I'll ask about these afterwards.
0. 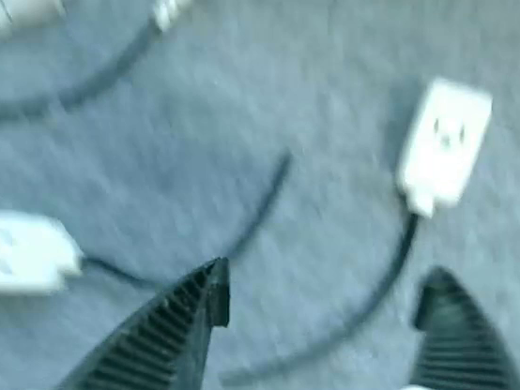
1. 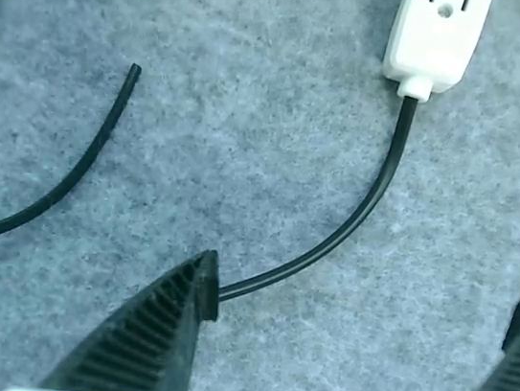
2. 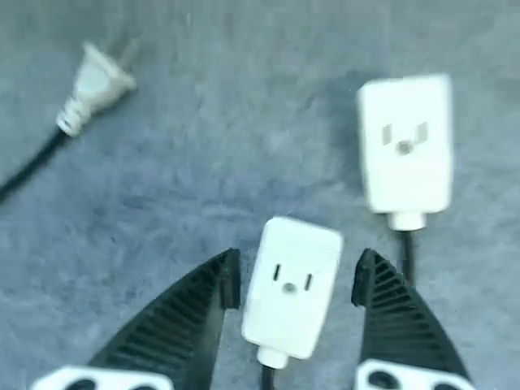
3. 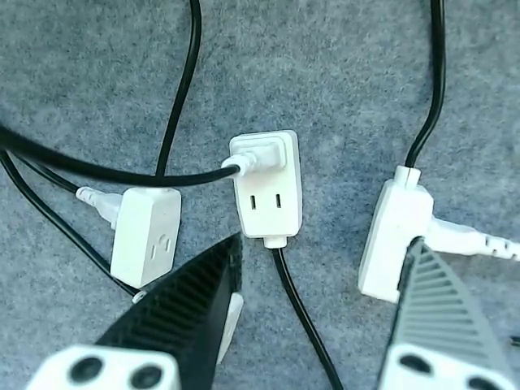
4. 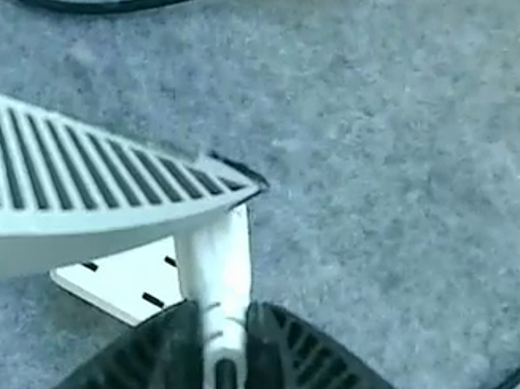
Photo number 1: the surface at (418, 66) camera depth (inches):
6
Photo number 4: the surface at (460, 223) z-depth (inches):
9
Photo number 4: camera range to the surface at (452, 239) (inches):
9
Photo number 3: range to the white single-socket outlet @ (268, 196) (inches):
6
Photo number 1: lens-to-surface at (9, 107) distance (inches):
6
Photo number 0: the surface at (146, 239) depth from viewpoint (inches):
8
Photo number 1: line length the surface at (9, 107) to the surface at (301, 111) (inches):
4
